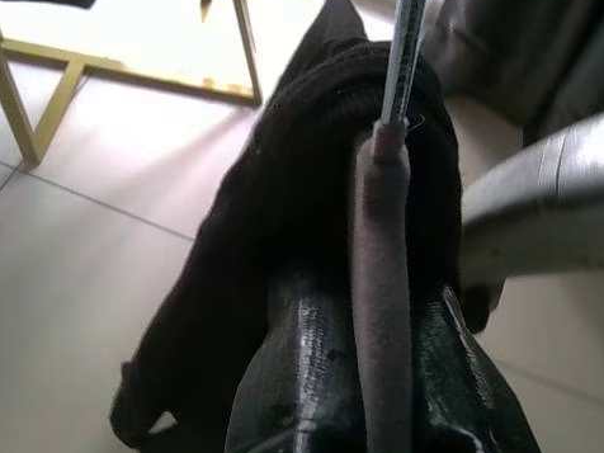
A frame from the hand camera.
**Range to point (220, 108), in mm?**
975 millimeters.

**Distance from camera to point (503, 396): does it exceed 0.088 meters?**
No.

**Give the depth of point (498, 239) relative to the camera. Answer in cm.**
36.6 centimeters.

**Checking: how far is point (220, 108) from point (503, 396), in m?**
0.964 meters.

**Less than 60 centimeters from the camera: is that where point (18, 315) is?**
No.

